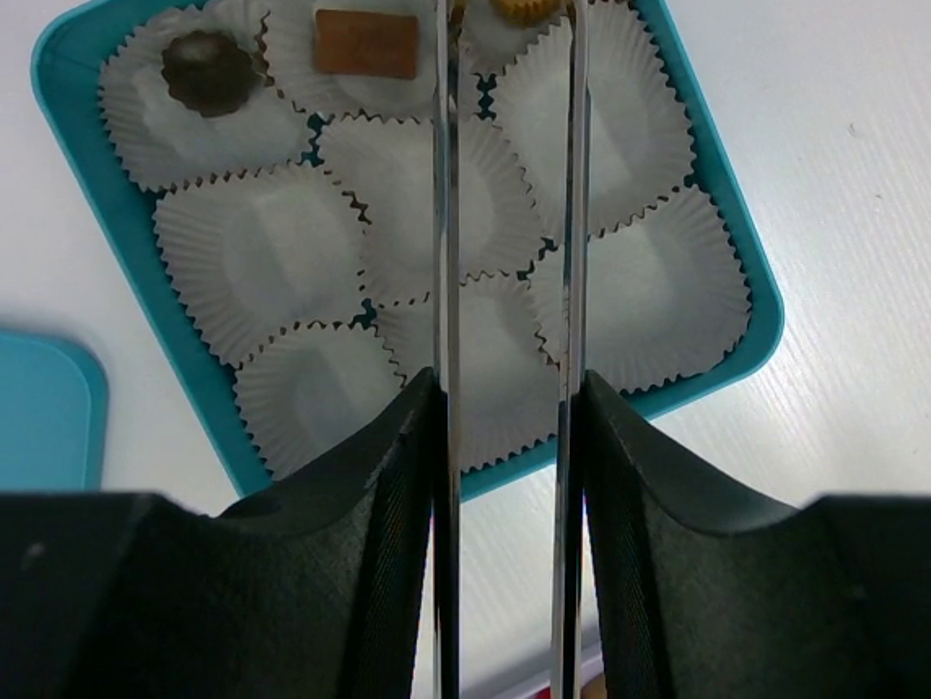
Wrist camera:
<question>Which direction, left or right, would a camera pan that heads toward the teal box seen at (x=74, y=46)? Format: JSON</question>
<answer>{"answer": "left"}</answer>
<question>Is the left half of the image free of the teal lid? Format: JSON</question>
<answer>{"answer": "no"}</answer>
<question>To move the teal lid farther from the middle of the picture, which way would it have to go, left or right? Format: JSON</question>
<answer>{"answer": "left"}</answer>
